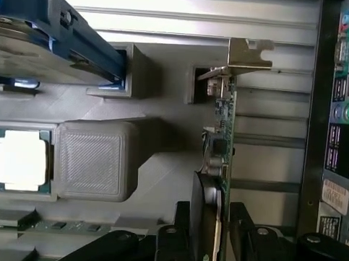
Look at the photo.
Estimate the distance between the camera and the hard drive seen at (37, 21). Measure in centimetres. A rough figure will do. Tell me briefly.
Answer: The depth is 9 cm.
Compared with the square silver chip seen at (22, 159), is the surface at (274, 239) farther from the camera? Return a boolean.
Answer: False
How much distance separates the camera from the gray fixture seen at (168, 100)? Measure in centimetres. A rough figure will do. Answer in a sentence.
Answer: The camera is 24 cm from the gray fixture seen at (168, 100).
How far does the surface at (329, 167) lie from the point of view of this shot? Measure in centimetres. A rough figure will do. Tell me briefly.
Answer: Roughly 21 cm from the viewpoint.
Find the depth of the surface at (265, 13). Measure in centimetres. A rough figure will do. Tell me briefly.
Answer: Maybe 24 cm.
